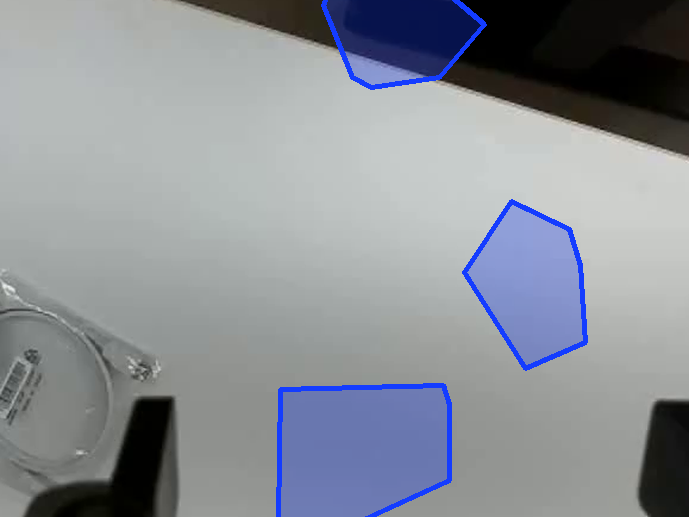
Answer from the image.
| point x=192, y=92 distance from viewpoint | 64.7 cm |
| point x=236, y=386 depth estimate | 65.7 cm |
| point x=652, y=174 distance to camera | 63.0 cm |
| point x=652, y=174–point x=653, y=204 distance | 2.0 cm |
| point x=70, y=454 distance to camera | 66.5 cm |
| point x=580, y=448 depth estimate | 64.4 cm |
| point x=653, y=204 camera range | 63.1 cm |
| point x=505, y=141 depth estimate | 63.5 cm |
